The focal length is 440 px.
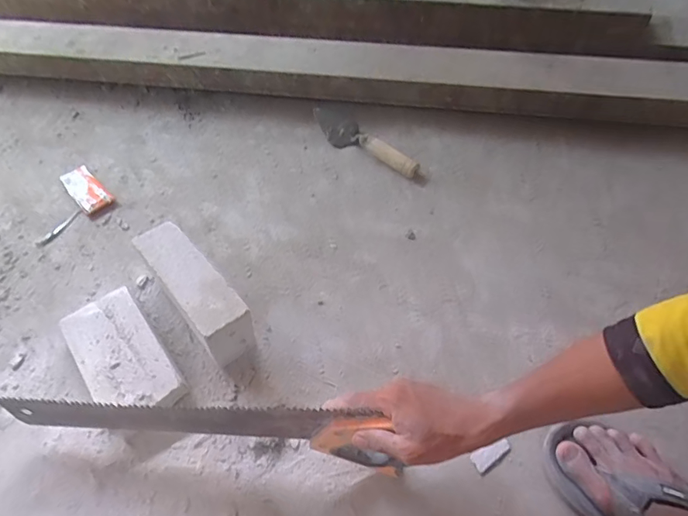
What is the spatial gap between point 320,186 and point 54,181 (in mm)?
512

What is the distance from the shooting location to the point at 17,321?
0.667 m

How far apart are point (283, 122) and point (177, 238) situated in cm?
40.8

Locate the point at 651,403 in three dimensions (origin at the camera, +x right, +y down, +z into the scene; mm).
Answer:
(265, 125, 380)

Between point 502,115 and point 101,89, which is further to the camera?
point 101,89

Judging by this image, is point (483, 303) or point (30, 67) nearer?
point (483, 303)

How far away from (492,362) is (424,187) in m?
0.328

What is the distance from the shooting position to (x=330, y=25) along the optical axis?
40.84 inches

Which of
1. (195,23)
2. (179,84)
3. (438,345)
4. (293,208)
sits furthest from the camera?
(195,23)

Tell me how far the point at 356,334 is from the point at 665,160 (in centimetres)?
67.6

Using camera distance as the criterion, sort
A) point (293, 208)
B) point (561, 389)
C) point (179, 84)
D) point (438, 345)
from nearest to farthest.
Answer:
1. point (561, 389)
2. point (438, 345)
3. point (293, 208)
4. point (179, 84)

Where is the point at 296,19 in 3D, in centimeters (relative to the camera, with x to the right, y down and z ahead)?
(-11.2, -56.2, 104.1)

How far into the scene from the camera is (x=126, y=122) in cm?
95.4

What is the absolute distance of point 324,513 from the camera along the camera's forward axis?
510 millimetres

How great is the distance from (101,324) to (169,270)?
13.9 cm

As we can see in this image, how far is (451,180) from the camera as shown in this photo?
0.807 meters

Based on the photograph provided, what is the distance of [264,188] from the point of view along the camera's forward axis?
811mm

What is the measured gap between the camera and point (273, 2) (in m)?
1.032

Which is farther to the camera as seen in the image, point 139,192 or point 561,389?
point 139,192

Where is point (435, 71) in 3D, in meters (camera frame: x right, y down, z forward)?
(0.190, -0.389, 0.921)

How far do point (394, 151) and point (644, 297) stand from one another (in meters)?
0.462

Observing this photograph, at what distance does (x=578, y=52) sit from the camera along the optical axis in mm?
880

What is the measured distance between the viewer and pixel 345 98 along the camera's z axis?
874 millimetres
